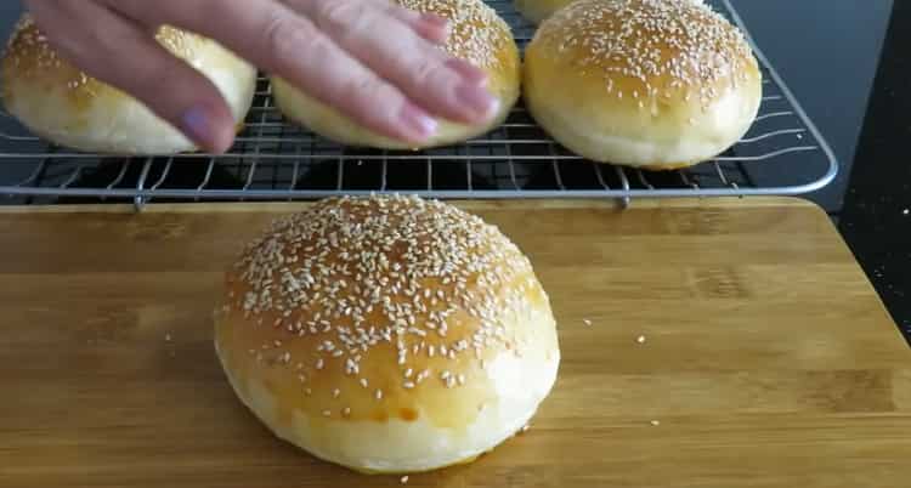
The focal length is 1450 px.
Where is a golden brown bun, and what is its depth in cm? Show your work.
Position in the image: (388, 333)
Edge pixels: (218, 313), (558, 355)
Apparent size = sqrt((558 - 218)^2 + (355 - 313)^2) = 343 px
True size: about 10.8 cm
Distance = focal length * true size / apparent size = 1450 * 10.8 / 343 = 45.7 cm
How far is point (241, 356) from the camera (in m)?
0.46
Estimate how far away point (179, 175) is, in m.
0.58
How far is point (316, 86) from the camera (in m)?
0.34
